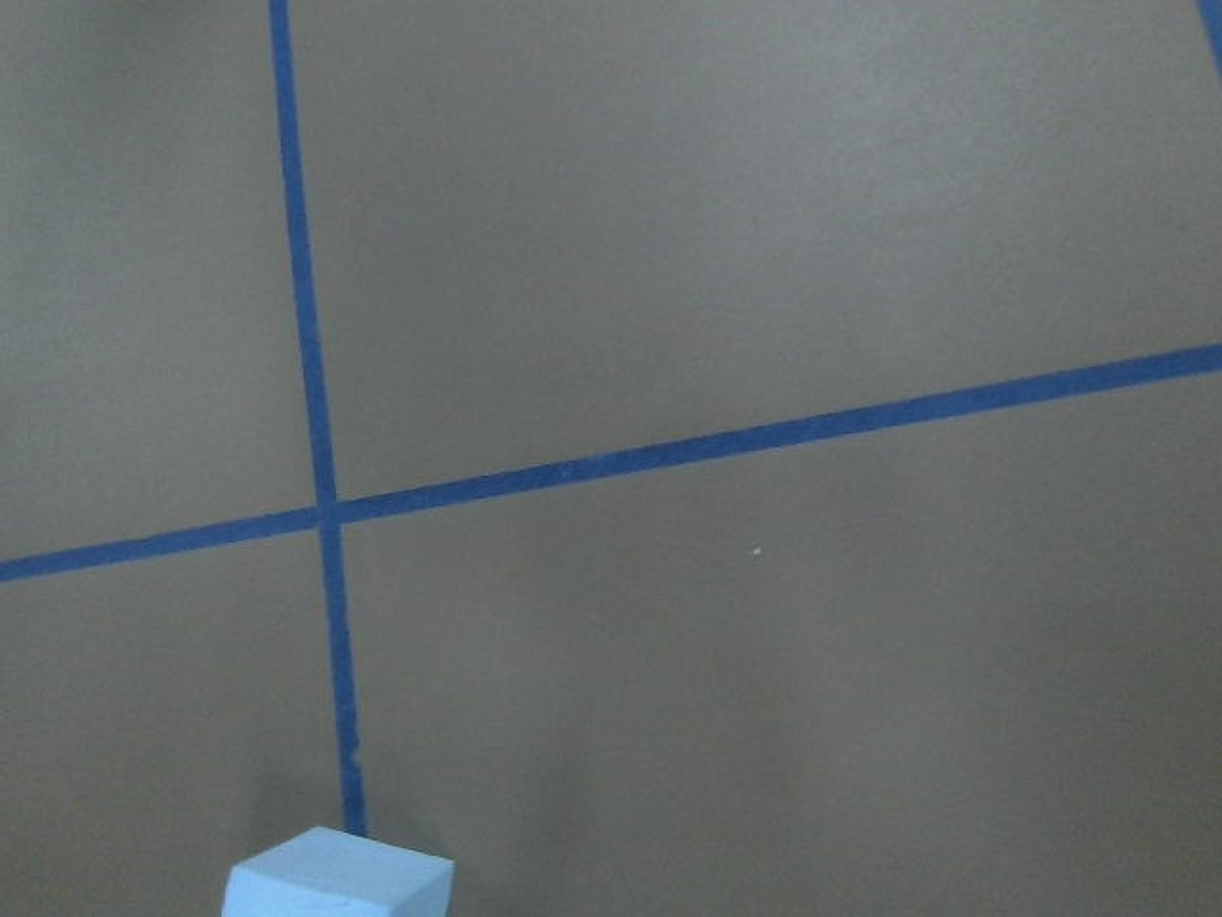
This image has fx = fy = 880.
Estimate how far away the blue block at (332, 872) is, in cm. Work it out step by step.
True size ≈ 8.1 cm
Opposite edges: (231, 872), (451, 872)
Size in pixels = 451 − 231 = 220 px
Distance from the camera = focal length × true size / size in pixels = 880 × 8.1 / 220 = 32.4 cm
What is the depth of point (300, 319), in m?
0.41
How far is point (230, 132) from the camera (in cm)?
43.4
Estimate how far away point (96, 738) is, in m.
0.40
